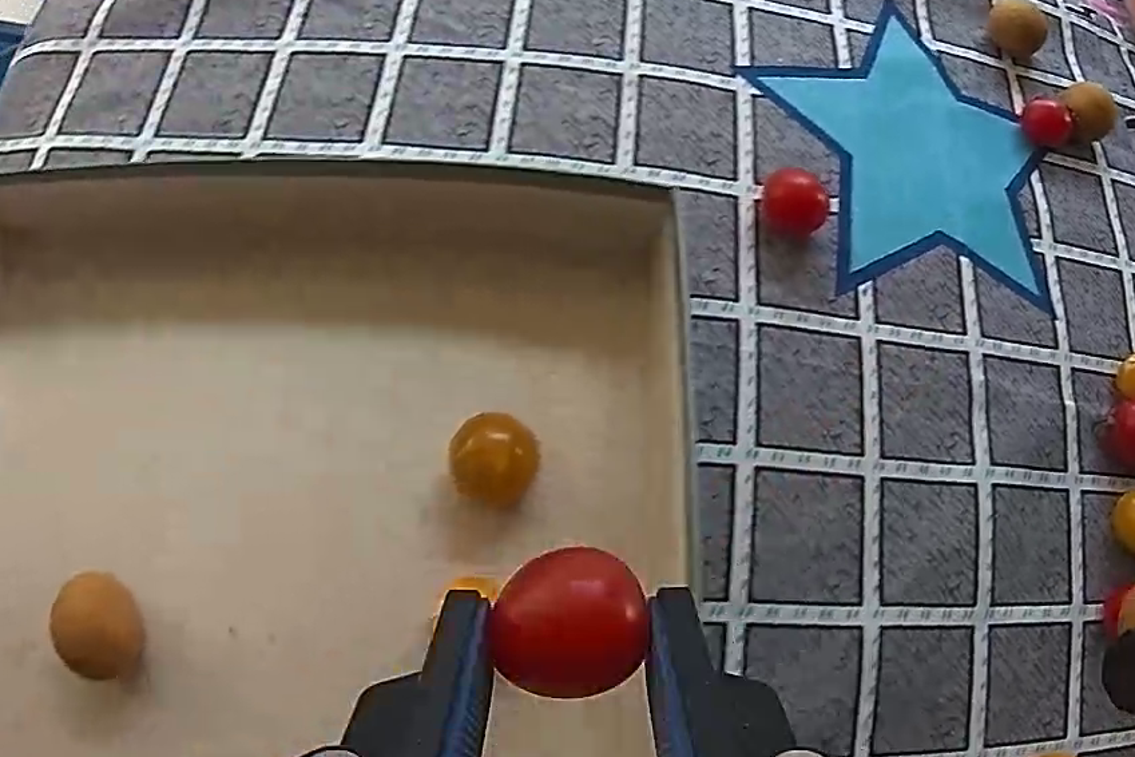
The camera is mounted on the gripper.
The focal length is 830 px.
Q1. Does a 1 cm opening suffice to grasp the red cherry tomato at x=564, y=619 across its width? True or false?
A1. False.

